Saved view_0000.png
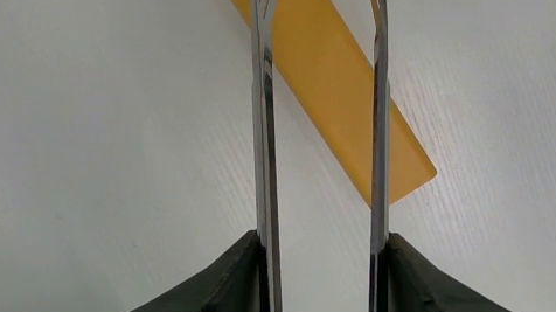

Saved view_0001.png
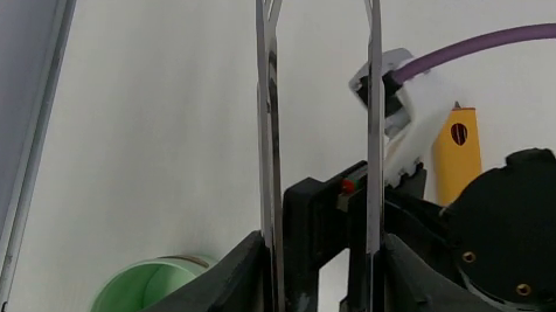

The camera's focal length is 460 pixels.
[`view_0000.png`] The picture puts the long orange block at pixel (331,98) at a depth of 284 mm.
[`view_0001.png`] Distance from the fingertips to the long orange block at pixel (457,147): 413 mm.
